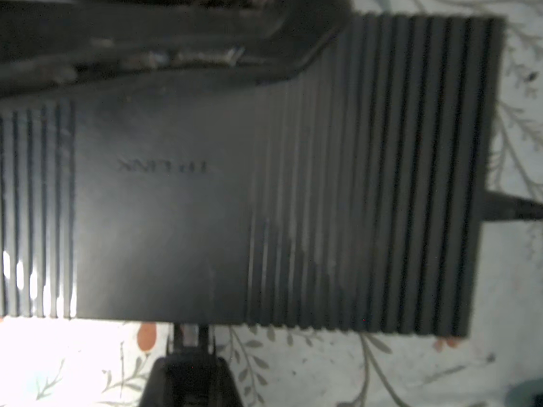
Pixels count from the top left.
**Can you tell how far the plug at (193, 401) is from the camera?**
~8.0 centimeters

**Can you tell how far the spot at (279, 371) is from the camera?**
~10.7 centimeters

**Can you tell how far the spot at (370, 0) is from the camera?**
~9.9 centimeters

